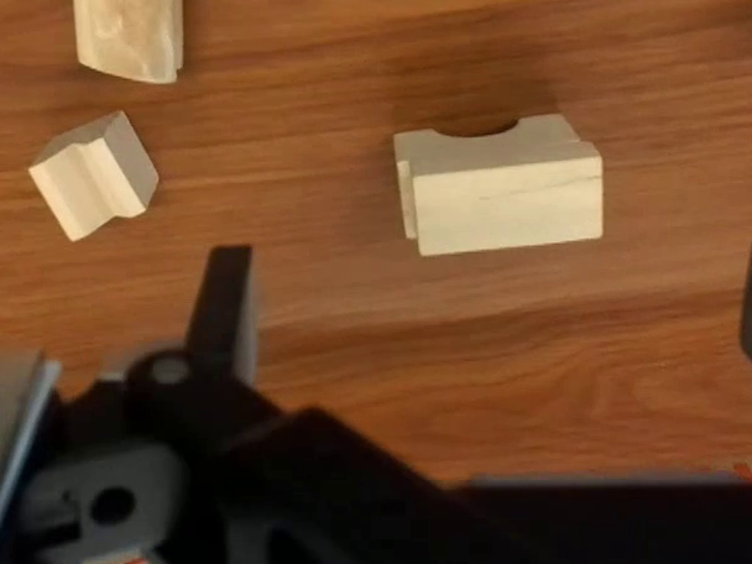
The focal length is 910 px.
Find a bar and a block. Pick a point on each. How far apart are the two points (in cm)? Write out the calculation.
Bar: pixel (510, 208), depth ≈ 30.0 cm
Block: pixel (476, 150), depth ≈ 31.3 cm
Difference in the image plane ≈ 2.2 cm
Depth difference = 31.3 - 30.0 = 1.3 cm
Distance = √(difference in the image plane² + depth difference²) = √(2.2² + 1.3²) = 2.6 cm
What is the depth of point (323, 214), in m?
0.350
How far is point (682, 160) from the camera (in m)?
0.340
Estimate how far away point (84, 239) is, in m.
0.355
